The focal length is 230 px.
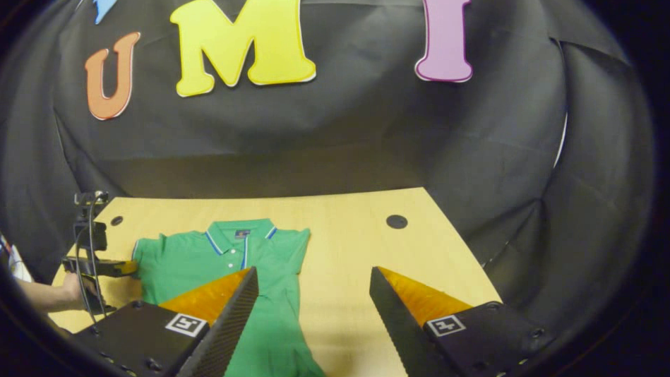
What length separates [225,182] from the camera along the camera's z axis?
23.17 inches

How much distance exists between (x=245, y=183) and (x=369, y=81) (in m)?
0.45

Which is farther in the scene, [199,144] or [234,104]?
[199,144]

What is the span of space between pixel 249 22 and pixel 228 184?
1.606 ft

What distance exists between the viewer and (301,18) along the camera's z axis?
13.58 inches

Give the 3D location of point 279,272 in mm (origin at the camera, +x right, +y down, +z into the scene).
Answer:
(-106, 190, 411)

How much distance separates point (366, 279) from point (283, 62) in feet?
1.74

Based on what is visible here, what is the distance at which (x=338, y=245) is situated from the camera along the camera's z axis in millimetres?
494

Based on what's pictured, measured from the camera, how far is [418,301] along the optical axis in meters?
0.10

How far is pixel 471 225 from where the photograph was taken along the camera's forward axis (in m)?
0.67

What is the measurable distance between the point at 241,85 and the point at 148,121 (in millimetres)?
304

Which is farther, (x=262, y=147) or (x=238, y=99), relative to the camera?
(x=262, y=147)

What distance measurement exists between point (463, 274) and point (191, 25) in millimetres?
881

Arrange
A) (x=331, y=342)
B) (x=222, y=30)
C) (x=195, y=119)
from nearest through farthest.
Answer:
(x=331, y=342), (x=222, y=30), (x=195, y=119)

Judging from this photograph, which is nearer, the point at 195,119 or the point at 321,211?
the point at 195,119

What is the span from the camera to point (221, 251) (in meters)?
0.45

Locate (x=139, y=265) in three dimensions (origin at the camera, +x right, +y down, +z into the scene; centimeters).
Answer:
(-45.6, 22.5, 35.5)

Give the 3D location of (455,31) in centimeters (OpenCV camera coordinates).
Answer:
(30.0, -40.4, 34.6)

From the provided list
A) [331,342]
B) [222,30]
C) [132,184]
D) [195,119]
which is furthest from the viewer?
[132,184]

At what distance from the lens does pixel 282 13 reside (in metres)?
0.33

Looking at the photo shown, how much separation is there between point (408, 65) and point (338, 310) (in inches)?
22.48

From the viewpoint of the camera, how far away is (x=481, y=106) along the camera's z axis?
0.49 metres

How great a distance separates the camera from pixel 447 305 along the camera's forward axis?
0.297ft
